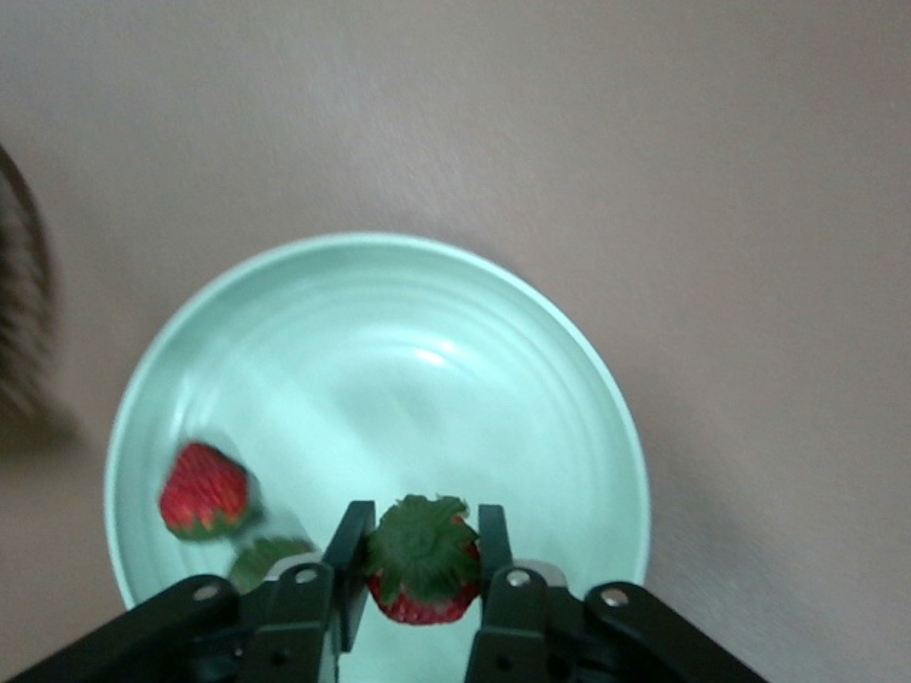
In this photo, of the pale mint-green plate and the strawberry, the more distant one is the pale mint-green plate.
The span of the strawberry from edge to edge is 3 centimetres.
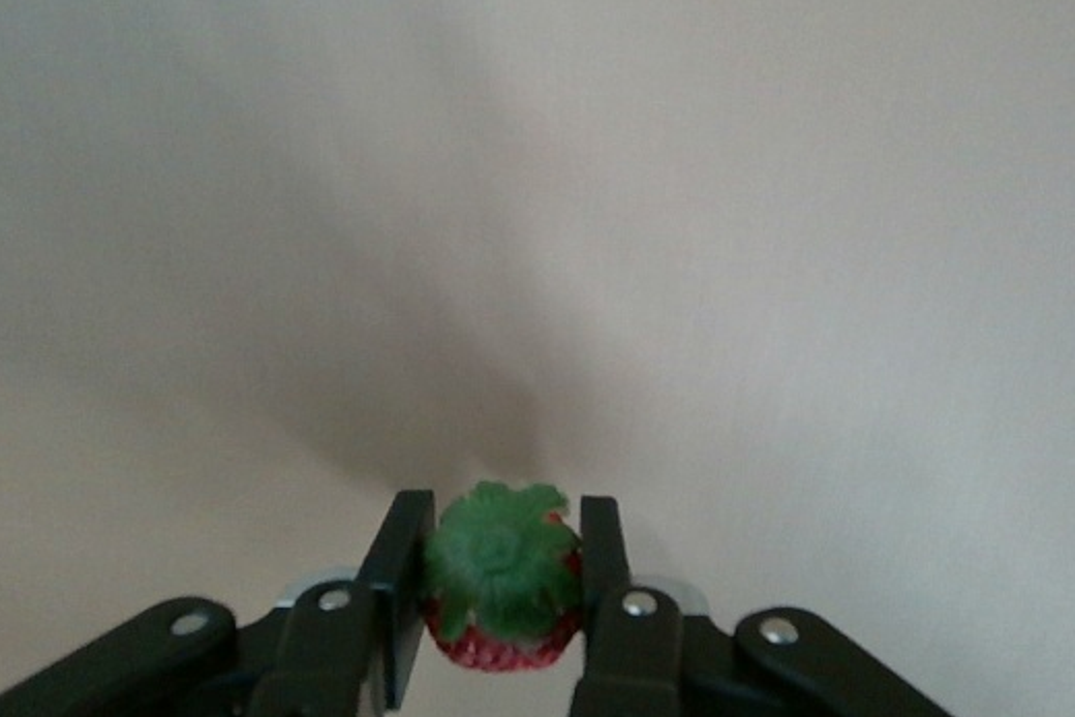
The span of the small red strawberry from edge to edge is 3 centimetres.
